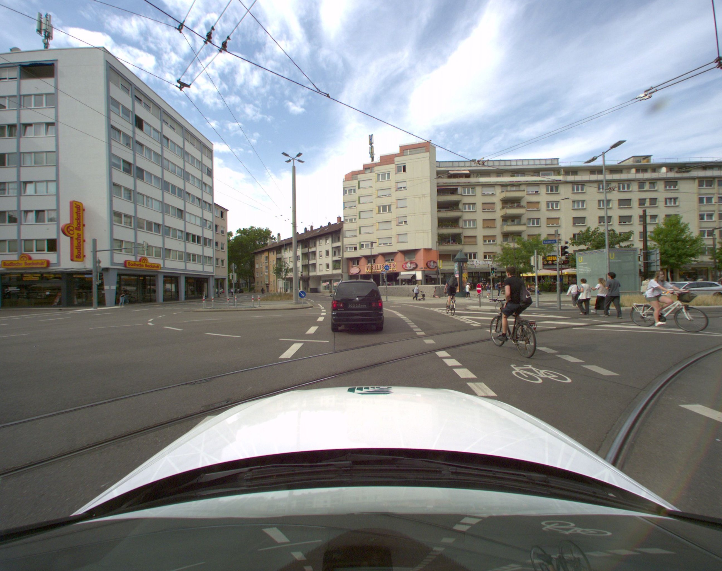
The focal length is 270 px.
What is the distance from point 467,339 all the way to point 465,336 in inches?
16.4

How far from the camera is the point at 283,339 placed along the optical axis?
7.82 metres

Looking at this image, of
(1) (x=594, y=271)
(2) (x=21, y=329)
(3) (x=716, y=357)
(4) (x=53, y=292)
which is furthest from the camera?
(4) (x=53, y=292)

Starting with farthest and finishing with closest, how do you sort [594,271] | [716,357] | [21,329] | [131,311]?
[594,271], [131,311], [21,329], [716,357]

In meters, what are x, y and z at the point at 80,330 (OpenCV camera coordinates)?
(-10.34, 1.66, 9.80)

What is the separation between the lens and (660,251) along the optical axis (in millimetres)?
25021

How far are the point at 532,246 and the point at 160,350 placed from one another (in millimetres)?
36090

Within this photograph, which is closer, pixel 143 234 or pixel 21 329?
pixel 21 329

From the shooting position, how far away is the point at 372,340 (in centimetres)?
782

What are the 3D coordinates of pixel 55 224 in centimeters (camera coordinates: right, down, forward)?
(-3028, -567, 2630)

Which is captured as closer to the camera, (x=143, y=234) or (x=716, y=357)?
(x=716, y=357)

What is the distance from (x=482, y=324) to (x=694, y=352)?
5.09 meters

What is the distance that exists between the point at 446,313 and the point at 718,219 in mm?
63112

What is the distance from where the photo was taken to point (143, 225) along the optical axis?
30585 millimetres

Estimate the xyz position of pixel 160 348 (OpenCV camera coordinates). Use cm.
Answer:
(-517, 161, 679)

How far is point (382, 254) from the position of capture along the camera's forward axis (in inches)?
1892

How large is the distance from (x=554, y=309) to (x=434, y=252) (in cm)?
2996

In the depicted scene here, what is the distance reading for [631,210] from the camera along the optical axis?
4497cm

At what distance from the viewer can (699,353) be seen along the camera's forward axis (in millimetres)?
5656

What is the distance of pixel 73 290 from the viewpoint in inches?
1071

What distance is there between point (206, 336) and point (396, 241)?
1549 inches

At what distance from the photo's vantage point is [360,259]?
52.2 m

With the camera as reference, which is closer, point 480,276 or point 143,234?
point 143,234
